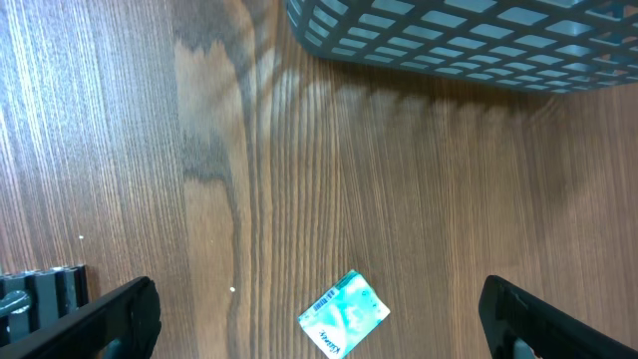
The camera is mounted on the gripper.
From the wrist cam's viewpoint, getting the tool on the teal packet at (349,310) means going down.
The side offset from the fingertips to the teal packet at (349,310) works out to 3 centimetres to the right.
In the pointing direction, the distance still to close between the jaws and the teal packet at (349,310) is 15 centimetres.
